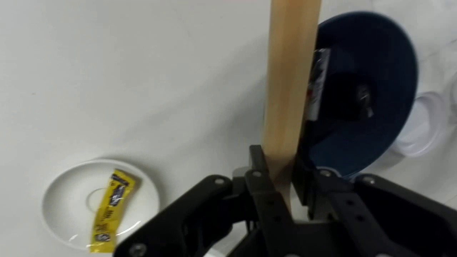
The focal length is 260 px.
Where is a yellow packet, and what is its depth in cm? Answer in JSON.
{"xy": [111, 210], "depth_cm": 29.5}
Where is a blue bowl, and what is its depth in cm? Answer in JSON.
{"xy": [389, 71], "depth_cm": 29.5}
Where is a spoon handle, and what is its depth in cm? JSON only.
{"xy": [291, 71], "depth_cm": 12.1}
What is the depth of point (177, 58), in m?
0.272
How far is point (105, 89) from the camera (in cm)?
26.6
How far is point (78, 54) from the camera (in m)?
0.249
